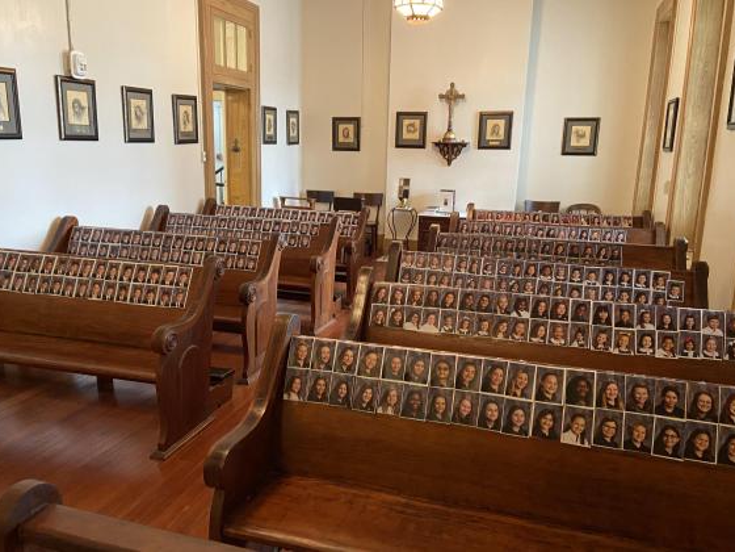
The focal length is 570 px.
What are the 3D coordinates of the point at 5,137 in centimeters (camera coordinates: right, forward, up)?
(-239, 370, 91)

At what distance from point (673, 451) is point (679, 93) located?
4.77 meters

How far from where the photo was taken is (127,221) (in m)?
4.93

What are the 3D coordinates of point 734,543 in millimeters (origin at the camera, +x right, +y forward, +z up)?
(884, 1404, -644)

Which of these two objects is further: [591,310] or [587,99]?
[587,99]

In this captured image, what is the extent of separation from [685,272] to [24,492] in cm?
302

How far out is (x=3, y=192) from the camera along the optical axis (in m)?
3.73

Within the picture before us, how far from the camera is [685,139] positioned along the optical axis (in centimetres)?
472

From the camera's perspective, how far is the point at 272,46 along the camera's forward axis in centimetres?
752

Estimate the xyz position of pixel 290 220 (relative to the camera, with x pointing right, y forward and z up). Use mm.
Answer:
(-693, 5118, 502)

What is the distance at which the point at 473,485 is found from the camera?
62.6 inches

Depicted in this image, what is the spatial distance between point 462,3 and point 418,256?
5.67 meters

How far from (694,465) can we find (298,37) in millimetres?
8115

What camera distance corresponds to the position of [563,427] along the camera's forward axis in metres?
1.51

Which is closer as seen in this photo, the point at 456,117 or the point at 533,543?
the point at 533,543

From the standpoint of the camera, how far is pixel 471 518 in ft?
5.11

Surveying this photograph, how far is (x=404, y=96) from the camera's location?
7886 mm

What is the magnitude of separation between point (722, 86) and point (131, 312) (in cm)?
404

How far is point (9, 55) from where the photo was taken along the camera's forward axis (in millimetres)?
3705

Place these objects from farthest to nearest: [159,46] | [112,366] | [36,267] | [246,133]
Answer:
1. [246,133]
2. [159,46]
3. [36,267]
4. [112,366]

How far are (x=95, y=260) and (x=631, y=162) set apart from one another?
22.0 ft

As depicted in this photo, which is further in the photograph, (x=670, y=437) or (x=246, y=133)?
(x=246, y=133)

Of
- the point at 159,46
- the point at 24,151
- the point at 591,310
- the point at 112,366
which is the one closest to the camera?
the point at 591,310
